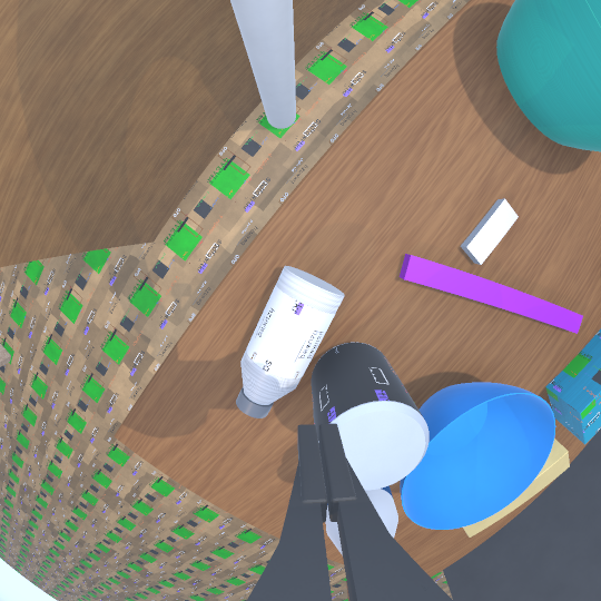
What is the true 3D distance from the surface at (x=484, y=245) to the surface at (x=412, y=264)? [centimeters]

7

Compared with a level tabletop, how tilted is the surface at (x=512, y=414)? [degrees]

65

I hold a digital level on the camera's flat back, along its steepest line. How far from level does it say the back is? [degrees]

13

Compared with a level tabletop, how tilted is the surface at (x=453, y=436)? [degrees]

0

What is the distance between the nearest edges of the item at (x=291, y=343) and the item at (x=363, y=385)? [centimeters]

1

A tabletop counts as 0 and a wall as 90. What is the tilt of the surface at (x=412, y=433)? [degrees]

0

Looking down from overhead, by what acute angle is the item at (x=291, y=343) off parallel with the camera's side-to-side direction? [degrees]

65

